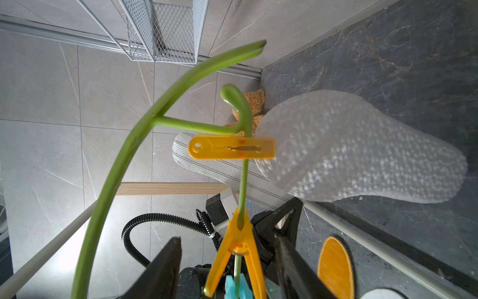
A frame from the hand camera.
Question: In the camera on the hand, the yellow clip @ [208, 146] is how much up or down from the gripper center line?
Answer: 4.7 centimetres up

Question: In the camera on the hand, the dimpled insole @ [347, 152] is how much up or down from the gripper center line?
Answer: 3.4 centimetres up

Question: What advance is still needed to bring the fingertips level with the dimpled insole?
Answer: 4.3 centimetres

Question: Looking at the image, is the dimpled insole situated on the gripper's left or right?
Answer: right

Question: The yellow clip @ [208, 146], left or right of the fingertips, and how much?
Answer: 1.3 centimetres to the left

